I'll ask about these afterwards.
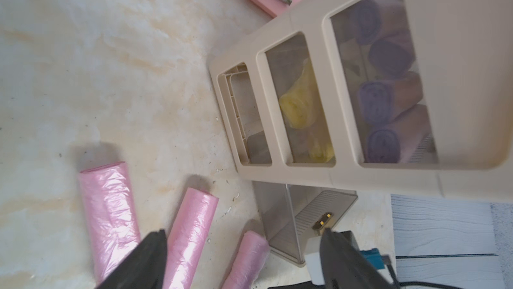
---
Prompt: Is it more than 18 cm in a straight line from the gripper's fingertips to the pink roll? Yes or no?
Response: No

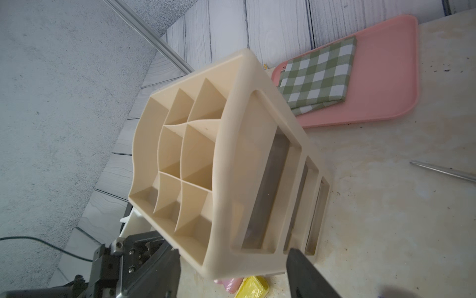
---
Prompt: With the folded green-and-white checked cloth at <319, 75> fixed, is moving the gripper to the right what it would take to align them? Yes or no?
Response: Yes

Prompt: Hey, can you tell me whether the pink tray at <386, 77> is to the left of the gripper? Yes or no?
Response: No

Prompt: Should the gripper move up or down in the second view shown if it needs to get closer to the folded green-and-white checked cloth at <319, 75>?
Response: up

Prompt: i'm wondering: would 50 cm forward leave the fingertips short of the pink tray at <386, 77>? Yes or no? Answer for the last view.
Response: No

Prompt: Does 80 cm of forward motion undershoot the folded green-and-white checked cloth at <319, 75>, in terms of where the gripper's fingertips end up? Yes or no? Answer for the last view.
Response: No

